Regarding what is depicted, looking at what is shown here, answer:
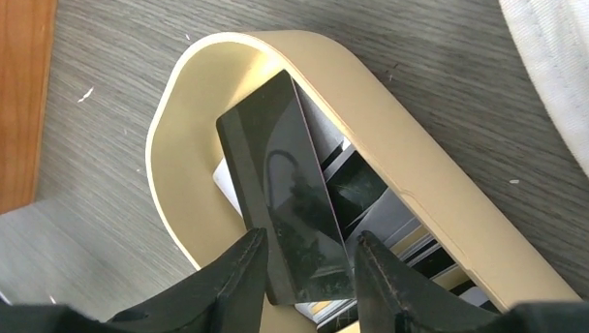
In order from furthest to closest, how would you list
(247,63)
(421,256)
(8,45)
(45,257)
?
(45,257), (8,45), (247,63), (421,256)

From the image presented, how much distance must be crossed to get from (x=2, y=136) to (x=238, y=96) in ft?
0.755

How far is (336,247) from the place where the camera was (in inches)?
6.14

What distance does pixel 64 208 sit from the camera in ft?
1.167

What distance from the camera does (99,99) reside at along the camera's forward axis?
267mm

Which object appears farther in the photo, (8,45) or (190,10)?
(8,45)

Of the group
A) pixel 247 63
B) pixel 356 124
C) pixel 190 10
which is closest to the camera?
pixel 356 124

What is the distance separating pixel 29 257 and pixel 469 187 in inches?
18.91

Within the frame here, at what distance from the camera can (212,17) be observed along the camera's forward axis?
18.8 centimetres

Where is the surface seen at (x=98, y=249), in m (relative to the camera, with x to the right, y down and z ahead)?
(-0.157, 0.067, 0.341)

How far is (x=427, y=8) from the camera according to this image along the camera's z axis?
0.131 m

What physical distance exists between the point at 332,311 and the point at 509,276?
3.26 inches

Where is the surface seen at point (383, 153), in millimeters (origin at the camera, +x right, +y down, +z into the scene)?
(24, -4, 114)

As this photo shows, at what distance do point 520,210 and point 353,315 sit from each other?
7.7cm

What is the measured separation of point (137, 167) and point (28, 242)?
0.265 m

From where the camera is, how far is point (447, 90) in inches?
5.28

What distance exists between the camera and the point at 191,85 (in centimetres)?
15.7

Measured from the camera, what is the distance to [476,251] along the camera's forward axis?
0.110 metres

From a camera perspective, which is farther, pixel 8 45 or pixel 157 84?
pixel 8 45

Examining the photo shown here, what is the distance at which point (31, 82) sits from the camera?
292 millimetres

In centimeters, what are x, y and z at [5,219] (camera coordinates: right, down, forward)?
(-31.4, 5.8, 46.6)

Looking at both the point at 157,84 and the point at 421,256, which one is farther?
the point at 157,84
